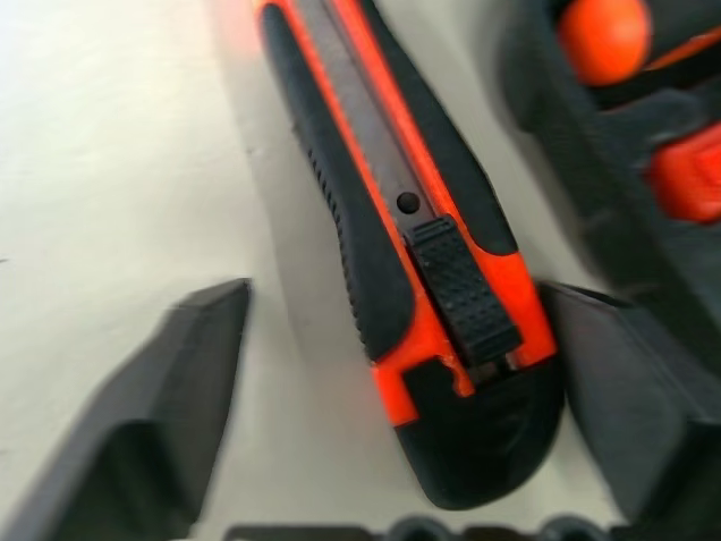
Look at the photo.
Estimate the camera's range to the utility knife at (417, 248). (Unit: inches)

roughly 3.6 in

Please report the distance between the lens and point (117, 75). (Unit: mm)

roughly 115 mm

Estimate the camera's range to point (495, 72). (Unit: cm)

roughly 12.2 cm

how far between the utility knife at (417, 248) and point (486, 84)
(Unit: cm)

roughly 5.9 cm

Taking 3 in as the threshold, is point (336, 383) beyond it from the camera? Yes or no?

yes

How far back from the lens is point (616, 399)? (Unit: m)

roughly 0.073 m

